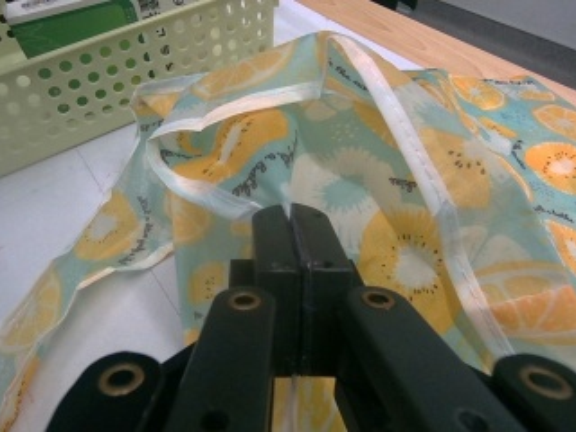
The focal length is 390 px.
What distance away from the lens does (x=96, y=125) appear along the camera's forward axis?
309 mm

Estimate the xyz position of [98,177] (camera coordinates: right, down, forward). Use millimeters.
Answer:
(-148, -30, 292)

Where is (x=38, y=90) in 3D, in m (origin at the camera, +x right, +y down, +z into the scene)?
(-0.177, -0.089, 0.261)

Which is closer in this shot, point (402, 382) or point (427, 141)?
point (402, 382)

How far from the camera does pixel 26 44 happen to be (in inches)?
10.49

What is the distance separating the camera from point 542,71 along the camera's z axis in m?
1.47

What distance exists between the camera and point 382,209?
154 millimetres

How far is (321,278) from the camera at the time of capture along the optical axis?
0.08 meters

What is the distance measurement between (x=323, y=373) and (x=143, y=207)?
0.656ft

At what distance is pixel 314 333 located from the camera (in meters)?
0.08

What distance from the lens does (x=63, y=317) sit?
21.8cm

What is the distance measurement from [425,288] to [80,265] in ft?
0.64

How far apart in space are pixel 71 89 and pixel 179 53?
0.09 m

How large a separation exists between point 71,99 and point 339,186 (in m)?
0.23

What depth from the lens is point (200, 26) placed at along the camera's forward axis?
306mm

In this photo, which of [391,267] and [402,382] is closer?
[402,382]

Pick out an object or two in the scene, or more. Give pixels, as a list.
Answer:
- pale handle strap (204,193)

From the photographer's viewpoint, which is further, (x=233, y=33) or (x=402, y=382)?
(x=233, y=33)
